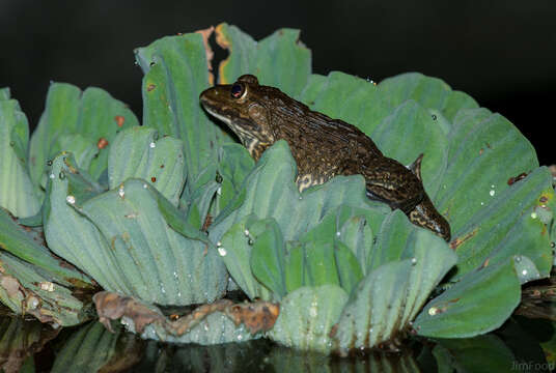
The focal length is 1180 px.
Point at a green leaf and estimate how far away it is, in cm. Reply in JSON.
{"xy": [131, 245], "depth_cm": 37.8}
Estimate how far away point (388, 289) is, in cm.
35.2
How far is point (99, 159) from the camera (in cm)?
44.8
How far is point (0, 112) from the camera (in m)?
0.43
